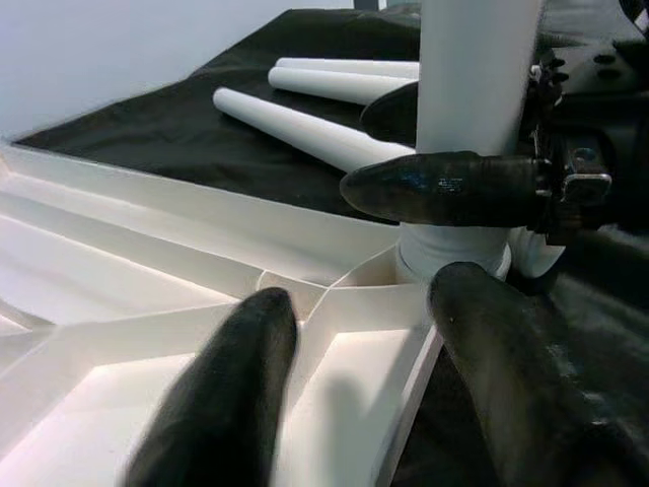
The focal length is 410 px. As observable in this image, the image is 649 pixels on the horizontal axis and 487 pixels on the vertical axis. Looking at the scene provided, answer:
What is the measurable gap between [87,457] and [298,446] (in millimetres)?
91

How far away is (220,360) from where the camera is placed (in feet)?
0.222

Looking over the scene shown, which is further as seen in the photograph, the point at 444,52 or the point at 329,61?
the point at 329,61

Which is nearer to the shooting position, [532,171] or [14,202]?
[532,171]

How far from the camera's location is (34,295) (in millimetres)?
255

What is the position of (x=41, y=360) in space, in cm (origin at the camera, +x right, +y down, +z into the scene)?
(-14.8, 6.1, 20.8)

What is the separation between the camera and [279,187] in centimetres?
31.5

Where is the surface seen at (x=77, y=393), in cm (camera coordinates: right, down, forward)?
(-12.4, 7.5, 20.0)

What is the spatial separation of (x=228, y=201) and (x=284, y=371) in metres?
0.208

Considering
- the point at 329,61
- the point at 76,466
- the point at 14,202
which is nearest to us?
the point at 76,466

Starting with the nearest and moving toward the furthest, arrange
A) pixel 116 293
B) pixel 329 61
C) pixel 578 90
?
pixel 578 90, pixel 116 293, pixel 329 61

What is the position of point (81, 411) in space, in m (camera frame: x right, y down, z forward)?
(-0.117, 0.080, 0.191)

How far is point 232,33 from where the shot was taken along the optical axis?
2.109ft

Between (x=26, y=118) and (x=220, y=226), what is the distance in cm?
39.4

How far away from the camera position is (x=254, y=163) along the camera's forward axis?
1.145 feet

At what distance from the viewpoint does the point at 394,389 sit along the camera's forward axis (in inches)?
6.72

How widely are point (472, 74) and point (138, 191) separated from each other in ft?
0.864

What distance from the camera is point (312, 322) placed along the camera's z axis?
0.192m

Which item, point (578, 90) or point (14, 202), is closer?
point (578, 90)

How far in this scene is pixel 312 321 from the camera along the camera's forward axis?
0.192m

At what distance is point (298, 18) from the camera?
605 millimetres

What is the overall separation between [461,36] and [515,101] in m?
0.030

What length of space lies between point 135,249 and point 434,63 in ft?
0.727
